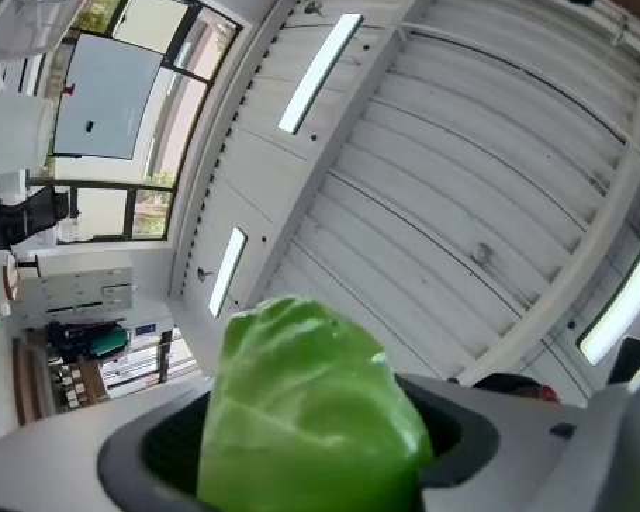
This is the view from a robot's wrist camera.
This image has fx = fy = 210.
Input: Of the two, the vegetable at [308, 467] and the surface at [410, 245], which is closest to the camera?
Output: vegetable at [308, 467]
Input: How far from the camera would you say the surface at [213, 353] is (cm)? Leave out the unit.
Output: 311
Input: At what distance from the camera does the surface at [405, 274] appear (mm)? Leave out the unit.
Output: 1552
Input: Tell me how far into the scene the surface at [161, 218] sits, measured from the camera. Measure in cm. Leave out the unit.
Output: 300
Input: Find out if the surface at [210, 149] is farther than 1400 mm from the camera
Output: yes
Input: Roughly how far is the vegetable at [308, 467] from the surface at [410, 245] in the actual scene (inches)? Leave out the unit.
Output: 64
